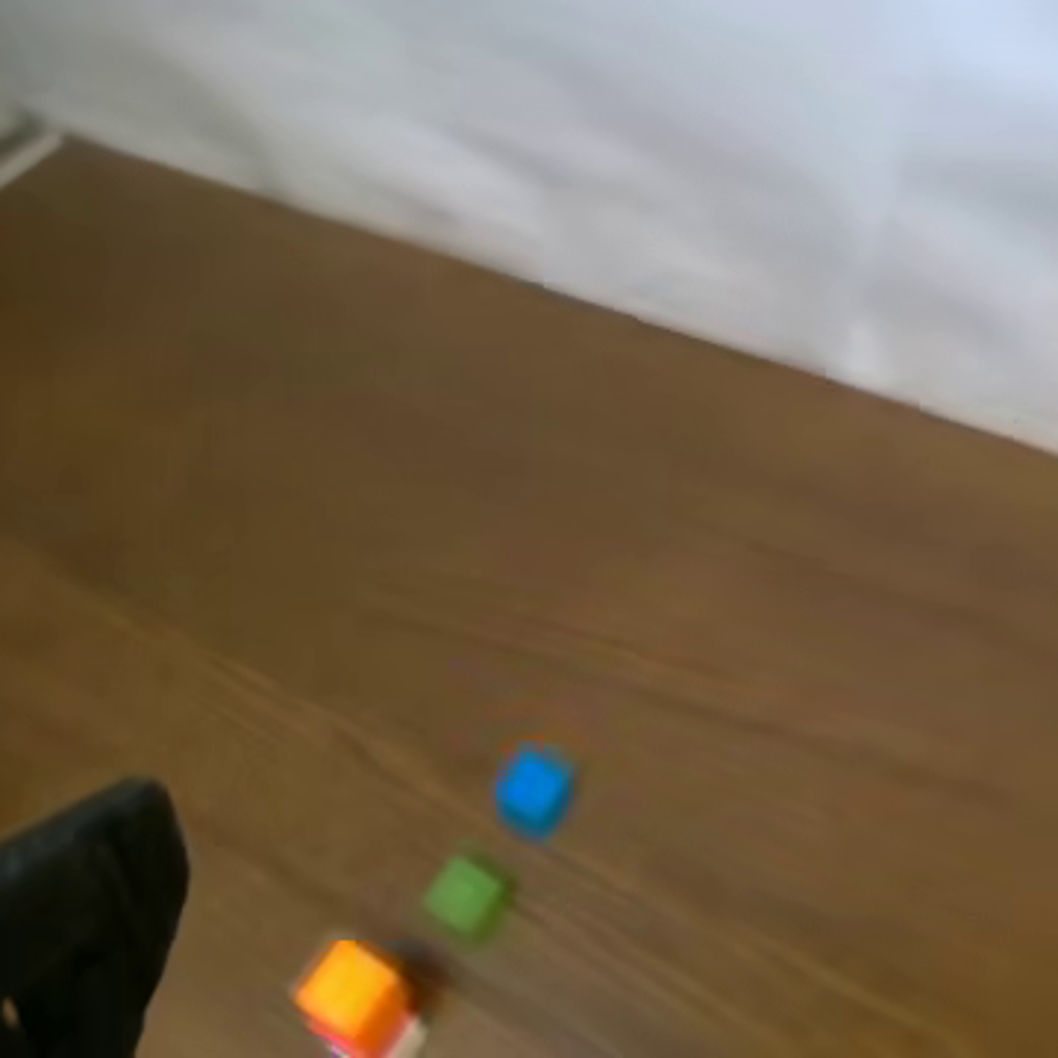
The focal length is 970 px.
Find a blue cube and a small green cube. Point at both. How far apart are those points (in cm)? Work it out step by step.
Blue cube: at (536, 780), depth ≈ 45.6 cm
Small green cube: at (471, 891), depth ≈ 41.2 cm
Difference in the image plane ≈ 4.4 cm
Depth difference = 45.6 − 41.2 = 4.4 cm
Distance = √(difference in the image plane² + depth difference²) = √(4.4² + 4.4²) = 6.2 cm
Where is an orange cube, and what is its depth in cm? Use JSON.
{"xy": [354, 994], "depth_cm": 34.3}
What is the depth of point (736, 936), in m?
0.43
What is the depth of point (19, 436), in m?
0.62
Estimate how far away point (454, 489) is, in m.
0.60
